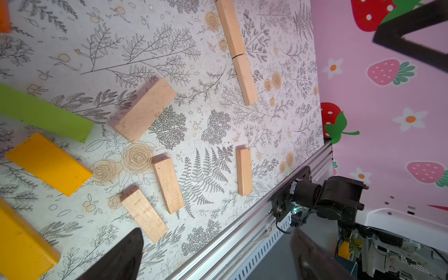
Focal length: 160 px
1. How much distance separates the camera from the skewed tan block at (147,110)? No need to be exact. Spell it out.
twenty-one centimetres
2. Report the longest visible dimension of the skewed tan block at (147,110). No need to be exact. Spell it out.
nine centimetres
